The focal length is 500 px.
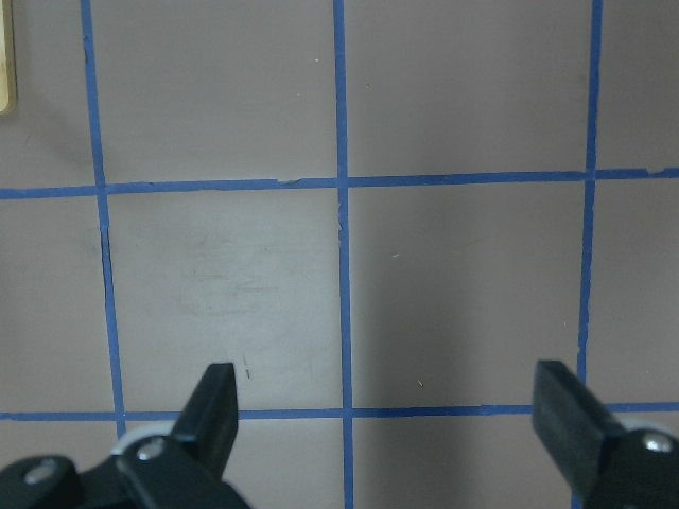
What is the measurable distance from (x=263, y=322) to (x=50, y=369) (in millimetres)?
230

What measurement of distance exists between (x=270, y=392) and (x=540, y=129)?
1.230 feet

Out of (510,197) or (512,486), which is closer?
(510,197)

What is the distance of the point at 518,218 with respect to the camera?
0.485 meters

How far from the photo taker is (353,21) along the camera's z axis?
1.520 feet

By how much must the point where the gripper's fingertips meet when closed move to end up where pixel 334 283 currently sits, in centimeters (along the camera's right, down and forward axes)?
(-2.5, -0.8, 33.8)

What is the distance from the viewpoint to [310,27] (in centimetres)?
46.5

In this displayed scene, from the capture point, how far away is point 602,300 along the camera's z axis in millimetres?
494

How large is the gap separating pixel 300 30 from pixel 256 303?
0.268 metres

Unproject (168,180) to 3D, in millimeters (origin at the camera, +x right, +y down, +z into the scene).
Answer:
(-177, -71, 487)

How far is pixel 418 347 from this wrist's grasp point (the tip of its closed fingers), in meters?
0.355

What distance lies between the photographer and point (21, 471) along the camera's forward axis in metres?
0.091

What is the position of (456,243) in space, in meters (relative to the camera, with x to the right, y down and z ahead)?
(0.107, -0.009, 0.489)

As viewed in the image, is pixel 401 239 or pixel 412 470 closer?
pixel 401 239

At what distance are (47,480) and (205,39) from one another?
1.501ft

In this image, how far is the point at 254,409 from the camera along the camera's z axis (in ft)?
1.696

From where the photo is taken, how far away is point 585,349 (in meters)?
0.501

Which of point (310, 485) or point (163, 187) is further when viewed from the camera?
point (310, 485)

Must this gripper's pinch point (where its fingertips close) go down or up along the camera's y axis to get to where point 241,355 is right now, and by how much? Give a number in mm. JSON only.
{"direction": "down", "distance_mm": 67}

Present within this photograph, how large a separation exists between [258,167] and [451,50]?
214mm

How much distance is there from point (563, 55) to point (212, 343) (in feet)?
1.448

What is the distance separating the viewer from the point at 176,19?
1.531 ft

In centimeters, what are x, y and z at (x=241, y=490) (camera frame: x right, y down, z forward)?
(-11.4, 25.4, 53.0)

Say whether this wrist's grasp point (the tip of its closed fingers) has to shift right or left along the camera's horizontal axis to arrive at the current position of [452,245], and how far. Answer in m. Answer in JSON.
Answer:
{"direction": "right", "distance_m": 0.091}

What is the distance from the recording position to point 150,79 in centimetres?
47.5
